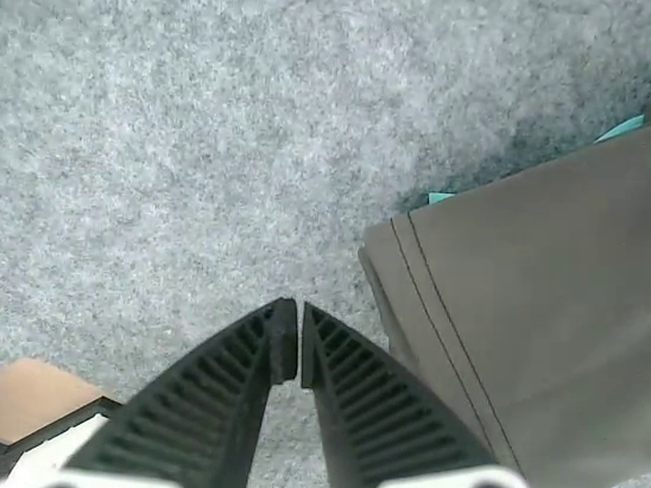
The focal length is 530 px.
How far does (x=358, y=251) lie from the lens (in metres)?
0.213

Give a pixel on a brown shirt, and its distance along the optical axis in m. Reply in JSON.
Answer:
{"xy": [560, 322], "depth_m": 0.207}

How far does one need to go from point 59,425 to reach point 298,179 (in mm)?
167

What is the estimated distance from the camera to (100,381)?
9.88 inches

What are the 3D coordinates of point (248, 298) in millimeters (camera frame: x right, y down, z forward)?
(-34, 24, 240)

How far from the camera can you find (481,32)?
0.663ft

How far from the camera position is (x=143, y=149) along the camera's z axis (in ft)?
0.711

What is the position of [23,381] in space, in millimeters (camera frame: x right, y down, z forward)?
(-139, 63, 250)

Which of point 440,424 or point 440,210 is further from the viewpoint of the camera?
point 440,210

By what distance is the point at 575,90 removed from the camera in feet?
0.691

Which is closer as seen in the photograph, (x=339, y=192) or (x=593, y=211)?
(x=593, y=211)

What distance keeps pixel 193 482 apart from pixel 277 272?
158mm

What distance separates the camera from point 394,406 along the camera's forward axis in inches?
3.79

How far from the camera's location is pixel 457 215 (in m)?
0.191

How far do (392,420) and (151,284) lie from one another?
6.70 inches

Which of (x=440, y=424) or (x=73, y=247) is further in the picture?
(x=73, y=247)

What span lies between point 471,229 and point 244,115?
0.099 meters

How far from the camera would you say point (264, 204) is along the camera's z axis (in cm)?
22.6
